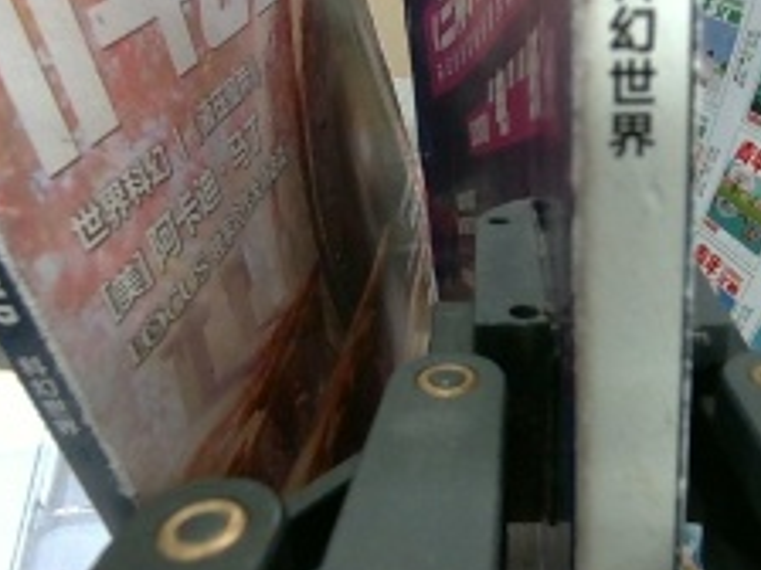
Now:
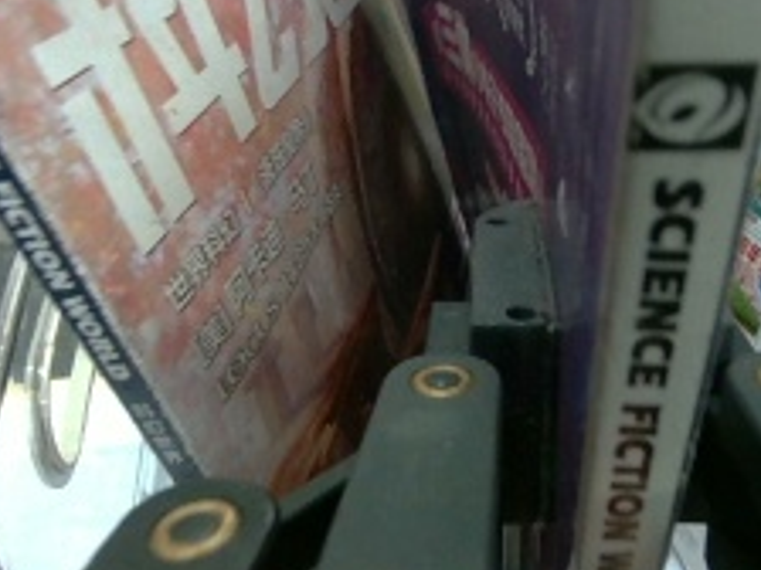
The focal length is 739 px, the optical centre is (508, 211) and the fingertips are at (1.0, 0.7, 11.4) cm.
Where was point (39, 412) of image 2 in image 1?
out of view
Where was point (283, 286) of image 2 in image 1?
[216, 246]
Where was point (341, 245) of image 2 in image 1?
[283, 215]
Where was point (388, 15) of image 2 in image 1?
out of view
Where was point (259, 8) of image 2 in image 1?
out of view
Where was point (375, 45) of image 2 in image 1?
[330, 14]
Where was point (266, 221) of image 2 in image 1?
[201, 170]
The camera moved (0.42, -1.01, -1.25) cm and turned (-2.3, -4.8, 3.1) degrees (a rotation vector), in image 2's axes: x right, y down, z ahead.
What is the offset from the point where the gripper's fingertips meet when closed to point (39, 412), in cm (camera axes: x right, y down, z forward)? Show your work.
In image 1: out of view, so can't triangulate
Estimated depth ≈ 17.5 cm
Right of the camera = (x − centre x) × depth ÷ focal length = (39 − 508) × 17.5 ÷ 739 = -11.1 cm
Down from the camera = (y − centre y) × depth ÷ focal length = (412 − 211) × 17.5 ÷ 739 = 4.8 cm
Offset = (right, down, depth) − fingertips = (-11.1, 4.8, 17.5) − (1.0, 0.7, 11.4) = (-12.1, 4.1, 6.1) cm
Is that point where the fingertips would close? no
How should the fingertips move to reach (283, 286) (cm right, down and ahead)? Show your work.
In image 1: (216, 246)
Lens distortion: small
Without the rotation = (216, 246) rotated by (2.3, 4.8, -3.1) degrees = (287, 229)
Shift in y = 229 − 286 = -57 px
Pixels from centre = 229 − 211 = 18 px
Depth = (focal length × move down − pixels from centre × move ahead) ÷ shift = (739 × (-1.01) − 18 × (-1.25)) ÷ (-57) = (-746.39 − (-22.5)) ÷ (-57) = -723.89 ÷ (-57) = 12.7 cm
Right of the camera = (x − centre x) × depth ÷ focal length = (283 − 508) × 12.7 ÷ 739 = -3.9 cm
Down from the camera = (y − centre y) × depth ÷ focal length = (286 − 211) × 12.7 ÷ 739 = 1.3 cm
Offset = (right, down, depth) − fingertips = (-3.9, 1.3, 12.7) − (1.0, 0.7, 11.4) = (-4.9, 0.6, 1.3) cm
Is that point where the fingertips would close? maybe
